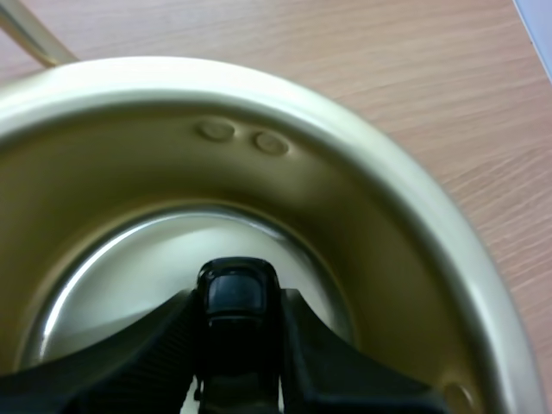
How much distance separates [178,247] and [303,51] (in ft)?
0.359

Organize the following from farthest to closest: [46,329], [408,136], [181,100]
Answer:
[408,136] → [46,329] → [181,100]

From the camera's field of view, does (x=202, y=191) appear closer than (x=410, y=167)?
No

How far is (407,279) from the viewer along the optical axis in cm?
9.1

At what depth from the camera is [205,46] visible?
157mm

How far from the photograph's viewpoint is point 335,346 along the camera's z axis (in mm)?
73

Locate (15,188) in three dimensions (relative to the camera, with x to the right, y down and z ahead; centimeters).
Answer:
(-6.9, -0.6, 8.6)

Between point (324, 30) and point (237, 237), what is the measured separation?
0.112m

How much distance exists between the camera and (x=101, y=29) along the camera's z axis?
0.154 metres

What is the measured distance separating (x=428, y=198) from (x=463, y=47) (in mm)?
136

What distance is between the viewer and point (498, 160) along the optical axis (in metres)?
0.160

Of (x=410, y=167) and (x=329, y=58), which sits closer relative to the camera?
(x=410, y=167)

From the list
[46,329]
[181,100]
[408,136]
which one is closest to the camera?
[181,100]

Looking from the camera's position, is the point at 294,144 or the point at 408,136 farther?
the point at 408,136

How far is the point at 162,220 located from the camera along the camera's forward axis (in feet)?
0.447

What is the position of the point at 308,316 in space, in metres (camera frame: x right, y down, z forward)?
(0.008, 0.029, 0.090)

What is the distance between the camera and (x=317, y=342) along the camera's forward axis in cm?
7.4

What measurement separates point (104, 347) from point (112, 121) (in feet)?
0.173

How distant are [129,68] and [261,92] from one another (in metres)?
0.032

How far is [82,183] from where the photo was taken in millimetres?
101

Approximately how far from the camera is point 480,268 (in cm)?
7.7

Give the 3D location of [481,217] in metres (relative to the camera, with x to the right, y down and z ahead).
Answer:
(0.094, 0.003, 0.154)

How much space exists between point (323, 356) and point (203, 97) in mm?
65
